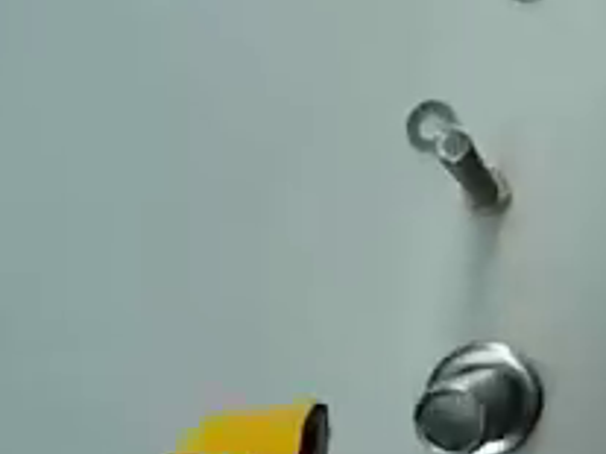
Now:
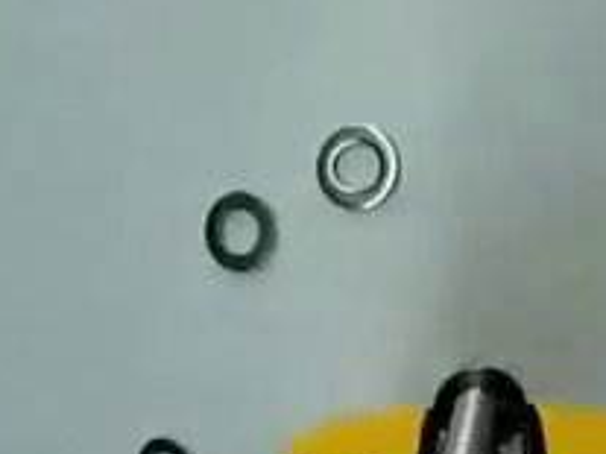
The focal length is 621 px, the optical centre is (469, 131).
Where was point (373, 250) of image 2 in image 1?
out of view
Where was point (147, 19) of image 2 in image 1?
out of view
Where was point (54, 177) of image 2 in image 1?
out of view
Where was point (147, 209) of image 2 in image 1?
out of view
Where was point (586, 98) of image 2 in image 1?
out of view
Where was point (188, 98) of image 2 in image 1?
out of view
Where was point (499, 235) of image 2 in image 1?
out of view
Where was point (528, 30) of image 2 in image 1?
out of view
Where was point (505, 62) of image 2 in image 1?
out of view
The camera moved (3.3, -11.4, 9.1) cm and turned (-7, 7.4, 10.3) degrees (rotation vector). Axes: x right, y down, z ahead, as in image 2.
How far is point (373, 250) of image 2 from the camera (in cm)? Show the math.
In image 1: out of view, so can't triangulate
Depth ≈ 13.8 cm
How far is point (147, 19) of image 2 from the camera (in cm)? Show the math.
In image 1: out of view, so can't triangulate
Depth ≈ 15.4 cm
